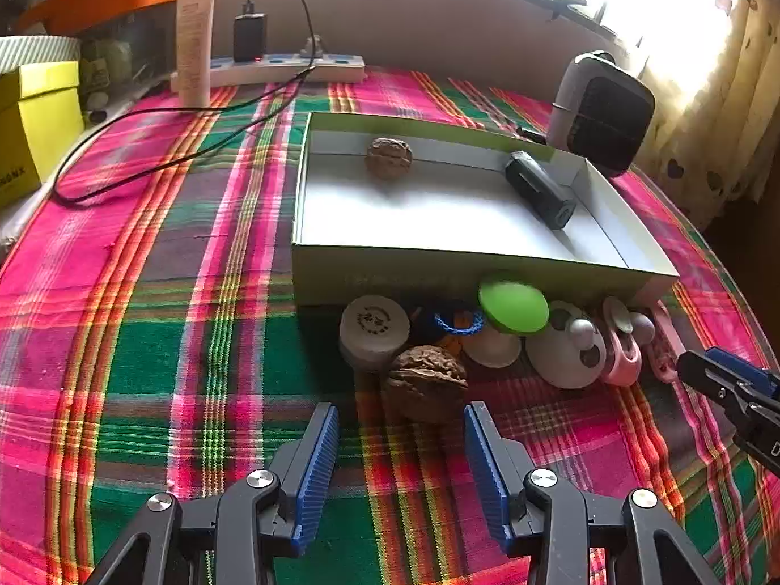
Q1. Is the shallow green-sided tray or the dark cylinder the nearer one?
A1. shallow green-sided tray

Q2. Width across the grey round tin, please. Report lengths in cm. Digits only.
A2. 3.0

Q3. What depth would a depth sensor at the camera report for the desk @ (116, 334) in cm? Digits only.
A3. 12.5

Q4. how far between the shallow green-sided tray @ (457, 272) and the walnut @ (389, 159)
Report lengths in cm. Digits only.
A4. 10.8

